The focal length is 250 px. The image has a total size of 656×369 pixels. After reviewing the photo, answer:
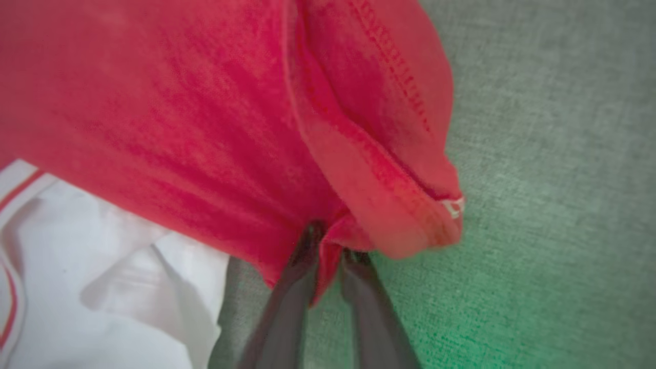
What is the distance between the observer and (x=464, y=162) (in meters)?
0.07

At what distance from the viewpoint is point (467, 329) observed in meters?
0.08

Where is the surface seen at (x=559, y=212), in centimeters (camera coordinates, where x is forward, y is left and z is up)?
(7.3, -7.0, -0.3)

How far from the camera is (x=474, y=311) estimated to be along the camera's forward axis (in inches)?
3.21

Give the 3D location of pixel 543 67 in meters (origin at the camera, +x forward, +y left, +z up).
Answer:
(0.068, -0.061, 0.038)

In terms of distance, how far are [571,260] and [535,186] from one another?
27 millimetres

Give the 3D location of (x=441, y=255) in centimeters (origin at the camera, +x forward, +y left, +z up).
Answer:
(8.1, -3.7, -1.7)

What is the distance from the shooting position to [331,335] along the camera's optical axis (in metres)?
0.09

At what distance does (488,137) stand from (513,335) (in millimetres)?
65

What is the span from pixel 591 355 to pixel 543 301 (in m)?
0.03

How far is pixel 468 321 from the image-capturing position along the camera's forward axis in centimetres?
8.2

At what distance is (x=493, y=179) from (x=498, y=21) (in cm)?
4.5

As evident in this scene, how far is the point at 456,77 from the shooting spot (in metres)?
0.07

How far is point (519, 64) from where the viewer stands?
0.07 metres

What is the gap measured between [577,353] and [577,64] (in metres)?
0.09

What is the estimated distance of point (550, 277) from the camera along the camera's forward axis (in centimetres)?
7.6

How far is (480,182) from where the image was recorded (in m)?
0.07
